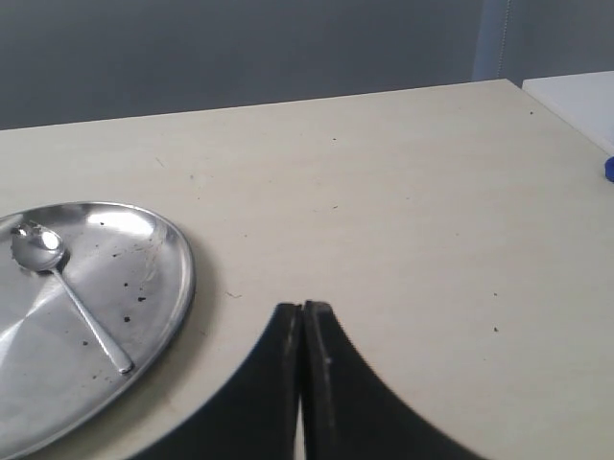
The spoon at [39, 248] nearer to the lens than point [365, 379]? No
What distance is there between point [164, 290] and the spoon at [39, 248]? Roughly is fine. Approx. 12 cm
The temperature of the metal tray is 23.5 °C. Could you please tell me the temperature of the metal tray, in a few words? It is 23.5 °C.
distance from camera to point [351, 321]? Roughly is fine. Approx. 34 cm
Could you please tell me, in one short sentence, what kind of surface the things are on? They are on a pale, wood-like tabletop.
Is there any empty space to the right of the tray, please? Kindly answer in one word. Yes
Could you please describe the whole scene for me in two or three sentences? A round, silver-coloured metal tray holding a metal spoon sits at the left of a pale, wood-like tabletop. The dark, pointed fingers of a gripper reach in from the bottom, and most of the tabletop is empty. A grey surface lies behind the table, and part of a white object with a small blue piece shows at the right edge.
